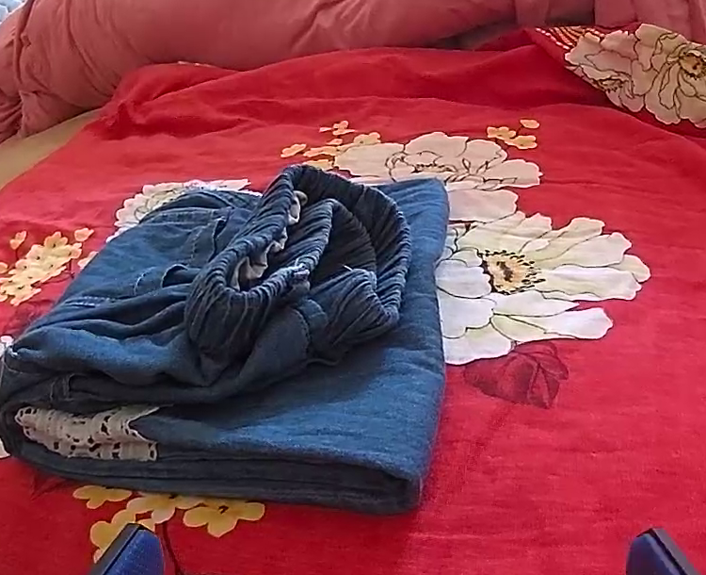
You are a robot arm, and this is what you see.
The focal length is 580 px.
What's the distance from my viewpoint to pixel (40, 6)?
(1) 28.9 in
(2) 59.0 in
1
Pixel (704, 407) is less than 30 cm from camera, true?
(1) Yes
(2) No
1
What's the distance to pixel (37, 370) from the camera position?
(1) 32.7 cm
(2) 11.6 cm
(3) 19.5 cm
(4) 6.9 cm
3
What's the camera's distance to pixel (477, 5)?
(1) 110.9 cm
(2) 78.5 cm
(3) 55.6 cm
3
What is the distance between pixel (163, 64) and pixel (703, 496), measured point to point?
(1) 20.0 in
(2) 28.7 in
2
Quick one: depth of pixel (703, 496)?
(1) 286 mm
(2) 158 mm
2
